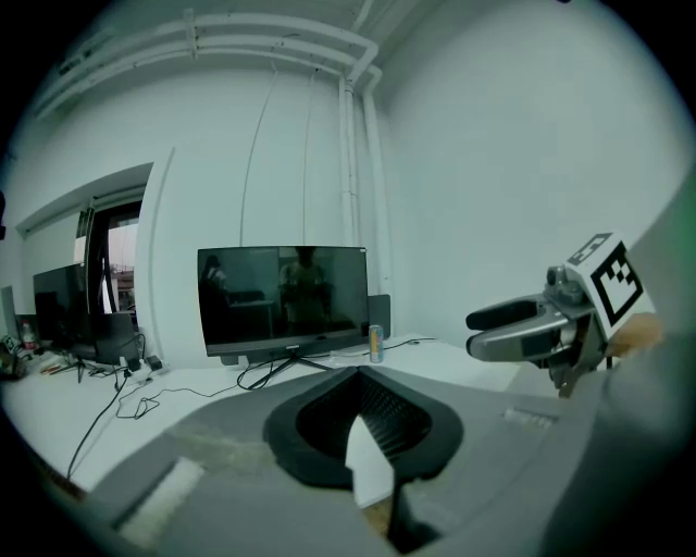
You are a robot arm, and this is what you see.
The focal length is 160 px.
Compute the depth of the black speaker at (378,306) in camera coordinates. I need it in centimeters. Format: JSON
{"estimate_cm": 79.0}
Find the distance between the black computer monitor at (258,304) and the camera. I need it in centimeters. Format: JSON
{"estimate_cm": 49.7}
